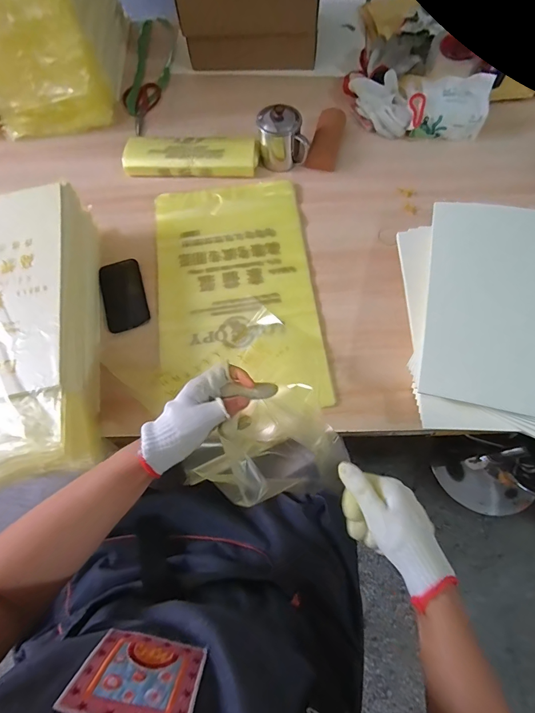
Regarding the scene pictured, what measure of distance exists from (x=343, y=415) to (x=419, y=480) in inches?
42.99

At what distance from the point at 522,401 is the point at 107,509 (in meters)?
0.657

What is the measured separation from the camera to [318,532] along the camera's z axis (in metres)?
0.531

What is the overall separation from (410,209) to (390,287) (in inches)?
8.79

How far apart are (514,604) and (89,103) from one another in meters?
2.181

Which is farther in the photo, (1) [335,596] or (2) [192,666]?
(1) [335,596]

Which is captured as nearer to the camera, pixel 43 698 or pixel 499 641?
pixel 43 698

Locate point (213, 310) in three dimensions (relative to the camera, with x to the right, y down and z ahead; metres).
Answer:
(-0.101, -0.086, 0.662)

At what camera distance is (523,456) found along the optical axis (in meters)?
1.330

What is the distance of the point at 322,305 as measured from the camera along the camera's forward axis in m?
0.666

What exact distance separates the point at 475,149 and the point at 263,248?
1.909 feet

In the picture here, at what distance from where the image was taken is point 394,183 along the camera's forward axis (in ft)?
2.581

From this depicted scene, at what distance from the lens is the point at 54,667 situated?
0.241m

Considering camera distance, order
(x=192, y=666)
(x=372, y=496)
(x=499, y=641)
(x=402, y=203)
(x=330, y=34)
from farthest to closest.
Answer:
(x=499, y=641) → (x=330, y=34) → (x=402, y=203) → (x=372, y=496) → (x=192, y=666)

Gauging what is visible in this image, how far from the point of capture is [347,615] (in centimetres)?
47.2

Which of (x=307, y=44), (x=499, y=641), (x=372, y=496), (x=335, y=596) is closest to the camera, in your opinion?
(x=372, y=496)

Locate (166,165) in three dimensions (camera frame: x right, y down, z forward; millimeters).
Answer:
(-231, -435, 801)

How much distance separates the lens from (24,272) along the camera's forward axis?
1.796 feet

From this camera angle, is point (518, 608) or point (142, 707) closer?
point (142, 707)

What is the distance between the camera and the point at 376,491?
39.3 cm

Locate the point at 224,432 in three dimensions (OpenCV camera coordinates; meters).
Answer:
(-0.049, 0.085, 0.397)

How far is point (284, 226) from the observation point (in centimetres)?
73.3

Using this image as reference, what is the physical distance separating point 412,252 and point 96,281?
602mm
